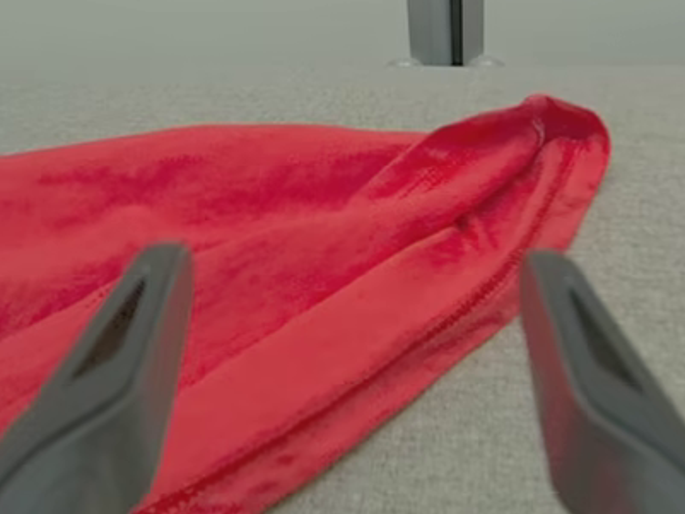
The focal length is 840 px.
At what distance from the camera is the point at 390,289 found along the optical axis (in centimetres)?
23.6

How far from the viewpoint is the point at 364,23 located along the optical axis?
69.7cm

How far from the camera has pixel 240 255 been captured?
0.24 metres

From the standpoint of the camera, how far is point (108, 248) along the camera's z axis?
0.880 ft

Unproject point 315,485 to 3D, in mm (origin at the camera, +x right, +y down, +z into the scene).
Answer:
(-7, 56, 206)

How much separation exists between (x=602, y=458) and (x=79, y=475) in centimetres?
4.9

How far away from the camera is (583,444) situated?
3.27 inches

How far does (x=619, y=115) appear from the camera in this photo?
35.0 centimetres

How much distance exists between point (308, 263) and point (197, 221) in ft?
0.20

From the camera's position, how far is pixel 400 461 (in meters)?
0.21

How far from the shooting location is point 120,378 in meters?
0.08

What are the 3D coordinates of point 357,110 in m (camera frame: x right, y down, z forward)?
(0.007, -0.067, 0.375)

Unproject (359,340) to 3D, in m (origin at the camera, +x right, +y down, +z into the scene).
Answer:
(0.004, 0.021, 0.218)

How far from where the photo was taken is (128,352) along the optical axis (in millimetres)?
87
